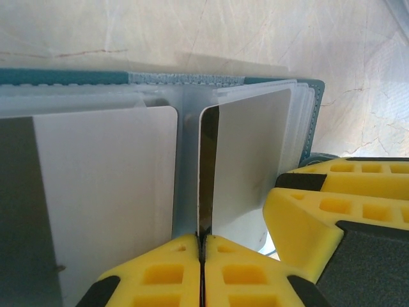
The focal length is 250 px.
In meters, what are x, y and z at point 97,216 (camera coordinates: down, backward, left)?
(0.016, -0.065, 0.027)

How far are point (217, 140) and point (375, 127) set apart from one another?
7.53 inches

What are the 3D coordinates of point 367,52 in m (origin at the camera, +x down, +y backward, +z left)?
(-0.062, -0.152, -0.102)

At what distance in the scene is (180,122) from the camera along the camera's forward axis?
0.075 metres

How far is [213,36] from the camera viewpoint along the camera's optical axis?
0.264ft

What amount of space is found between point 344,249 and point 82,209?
77 mm

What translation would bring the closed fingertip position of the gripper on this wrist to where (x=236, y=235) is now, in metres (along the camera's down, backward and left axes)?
(0.001, -0.019, -0.015)

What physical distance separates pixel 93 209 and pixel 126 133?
0.021 m

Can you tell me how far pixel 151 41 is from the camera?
6.9 cm

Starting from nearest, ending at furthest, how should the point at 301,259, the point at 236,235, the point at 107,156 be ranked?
1. the point at 107,156
2. the point at 301,259
3. the point at 236,235

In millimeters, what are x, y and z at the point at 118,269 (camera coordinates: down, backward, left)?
(30, -65, 21)

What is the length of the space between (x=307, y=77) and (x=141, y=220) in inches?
4.00

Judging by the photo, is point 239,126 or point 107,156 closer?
point 107,156

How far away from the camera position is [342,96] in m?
0.151

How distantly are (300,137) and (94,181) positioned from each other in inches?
3.88

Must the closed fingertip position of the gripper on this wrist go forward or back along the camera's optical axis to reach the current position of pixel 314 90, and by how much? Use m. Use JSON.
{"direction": "forward", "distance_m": 0.028}

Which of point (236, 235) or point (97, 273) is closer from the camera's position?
point (97, 273)

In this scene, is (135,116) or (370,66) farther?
(370,66)

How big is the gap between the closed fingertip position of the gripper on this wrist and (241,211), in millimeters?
25

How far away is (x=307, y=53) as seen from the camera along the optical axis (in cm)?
11.5

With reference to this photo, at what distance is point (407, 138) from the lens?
11.70 inches

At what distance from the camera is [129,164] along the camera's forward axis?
0.218ft

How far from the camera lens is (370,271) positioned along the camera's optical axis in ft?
0.245

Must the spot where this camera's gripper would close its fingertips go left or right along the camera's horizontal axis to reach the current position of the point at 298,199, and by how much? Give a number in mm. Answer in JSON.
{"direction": "right", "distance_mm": 38}

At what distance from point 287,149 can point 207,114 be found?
0.061 meters

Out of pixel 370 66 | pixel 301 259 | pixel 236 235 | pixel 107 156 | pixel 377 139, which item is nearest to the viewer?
pixel 107 156

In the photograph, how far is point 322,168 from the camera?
0.121 meters
